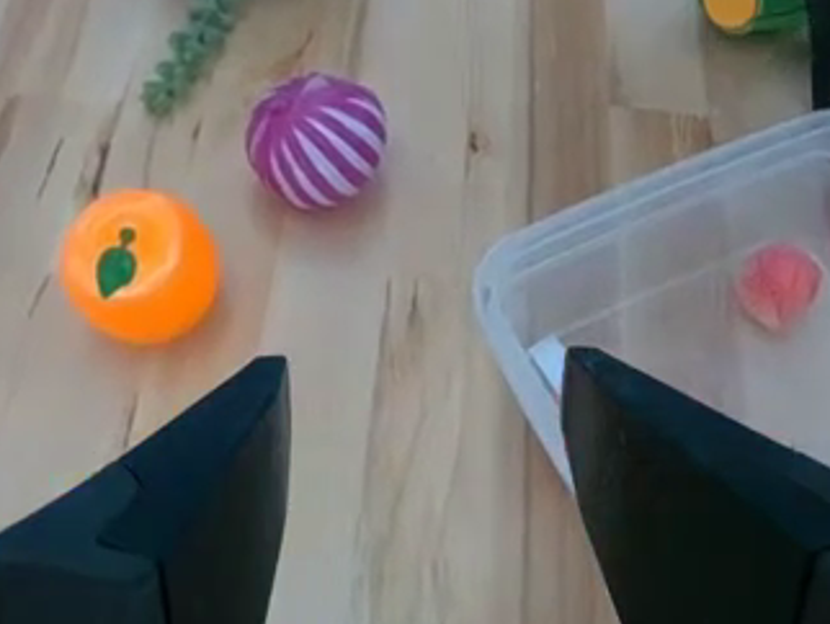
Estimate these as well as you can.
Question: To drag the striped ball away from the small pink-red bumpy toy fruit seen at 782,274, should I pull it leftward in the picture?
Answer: yes

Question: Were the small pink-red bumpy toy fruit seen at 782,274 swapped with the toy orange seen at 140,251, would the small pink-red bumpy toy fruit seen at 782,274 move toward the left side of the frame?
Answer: yes

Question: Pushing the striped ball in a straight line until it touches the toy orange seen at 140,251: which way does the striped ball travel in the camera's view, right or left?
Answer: left

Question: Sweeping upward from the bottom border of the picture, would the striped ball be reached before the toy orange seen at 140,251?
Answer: no

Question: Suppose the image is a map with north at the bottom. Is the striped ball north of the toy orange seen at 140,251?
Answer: no

